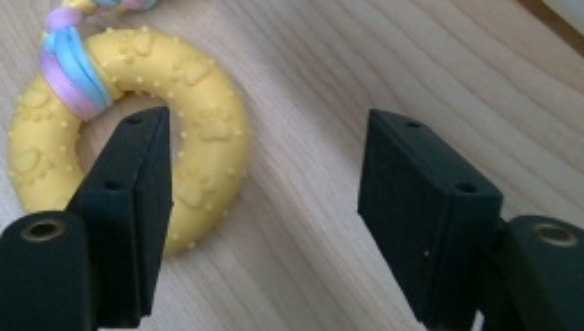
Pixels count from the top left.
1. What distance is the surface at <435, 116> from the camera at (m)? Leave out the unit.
0.155
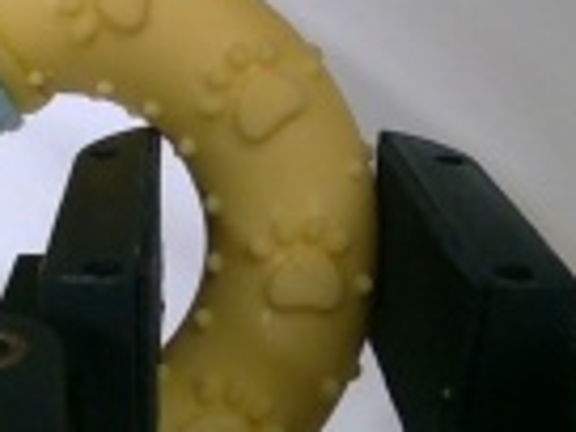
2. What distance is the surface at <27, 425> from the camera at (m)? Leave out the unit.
0.062
